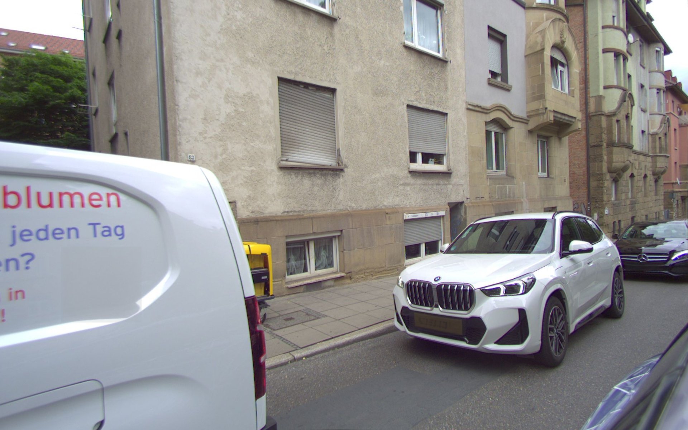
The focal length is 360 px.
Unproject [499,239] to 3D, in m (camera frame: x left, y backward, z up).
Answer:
(-2.66, -5.92, -0.45)

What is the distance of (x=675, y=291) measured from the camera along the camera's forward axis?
693cm

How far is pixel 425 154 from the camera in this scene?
11.8 m

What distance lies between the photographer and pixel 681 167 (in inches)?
1422

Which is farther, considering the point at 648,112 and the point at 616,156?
the point at 648,112

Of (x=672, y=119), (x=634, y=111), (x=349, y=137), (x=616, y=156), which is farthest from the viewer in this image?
(x=672, y=119)

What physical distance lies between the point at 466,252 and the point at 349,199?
3751 mm

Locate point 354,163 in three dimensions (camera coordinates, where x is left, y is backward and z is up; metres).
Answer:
(-0.36, -8.14, 1.05)

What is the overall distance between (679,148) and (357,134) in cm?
4328

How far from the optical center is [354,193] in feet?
26.6

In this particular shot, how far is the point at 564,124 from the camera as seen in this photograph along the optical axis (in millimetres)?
15784

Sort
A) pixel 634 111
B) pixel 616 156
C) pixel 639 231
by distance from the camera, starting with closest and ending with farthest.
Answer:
pixel 639 231
pixel 616 156
pixel 634 111

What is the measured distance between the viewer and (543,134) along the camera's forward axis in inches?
604

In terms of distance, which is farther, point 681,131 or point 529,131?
point 681,131

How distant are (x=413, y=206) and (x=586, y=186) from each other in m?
16.8

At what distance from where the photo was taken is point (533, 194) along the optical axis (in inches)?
554

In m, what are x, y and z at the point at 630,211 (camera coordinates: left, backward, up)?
(-18.65, -22.81, -0.04)

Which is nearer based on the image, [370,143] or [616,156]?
[370,143]

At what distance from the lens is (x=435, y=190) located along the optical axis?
9.99 metres

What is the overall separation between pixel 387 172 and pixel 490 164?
591cm

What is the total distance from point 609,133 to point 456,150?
590 inches

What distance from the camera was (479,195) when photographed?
1150 cm

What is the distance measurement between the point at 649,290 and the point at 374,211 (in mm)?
5797
